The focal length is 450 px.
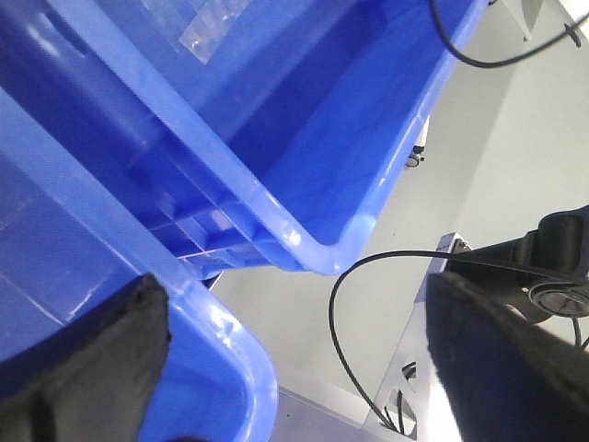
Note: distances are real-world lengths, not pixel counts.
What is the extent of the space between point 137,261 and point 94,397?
95 mm

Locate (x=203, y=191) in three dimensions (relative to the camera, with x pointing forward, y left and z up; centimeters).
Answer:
(22.6, 4.6, 0.5)

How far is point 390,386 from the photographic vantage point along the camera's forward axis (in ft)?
1.907

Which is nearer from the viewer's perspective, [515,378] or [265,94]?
[515,378]

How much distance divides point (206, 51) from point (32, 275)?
23.7cm

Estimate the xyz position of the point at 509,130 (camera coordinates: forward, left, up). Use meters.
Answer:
(2.201, -1.036, 0.340)

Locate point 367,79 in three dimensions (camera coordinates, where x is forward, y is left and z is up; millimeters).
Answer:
(434, -69, 116)

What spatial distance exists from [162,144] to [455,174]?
1.819 metres

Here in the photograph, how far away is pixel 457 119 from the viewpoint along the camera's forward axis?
198.4 centimetres

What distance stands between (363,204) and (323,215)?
0.029 meters

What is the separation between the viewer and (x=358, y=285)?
1.407m

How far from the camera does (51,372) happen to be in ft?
0.216

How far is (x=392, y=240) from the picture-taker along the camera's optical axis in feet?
5.176

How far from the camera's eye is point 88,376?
0.244ft

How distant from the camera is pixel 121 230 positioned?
0.166 metres

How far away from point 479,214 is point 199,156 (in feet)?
6.208

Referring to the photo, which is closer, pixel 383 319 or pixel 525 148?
pixel 383 319

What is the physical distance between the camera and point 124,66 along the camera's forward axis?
178 millimetres

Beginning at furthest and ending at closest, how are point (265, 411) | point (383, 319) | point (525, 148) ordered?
point (525, 148), point (383, 319), point (265, 411)

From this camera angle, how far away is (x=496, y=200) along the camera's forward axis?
1.991m

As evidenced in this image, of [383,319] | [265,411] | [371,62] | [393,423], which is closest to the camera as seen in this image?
[265,411]

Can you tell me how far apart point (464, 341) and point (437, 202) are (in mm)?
1746

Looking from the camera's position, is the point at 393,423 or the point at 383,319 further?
the point at 383,319
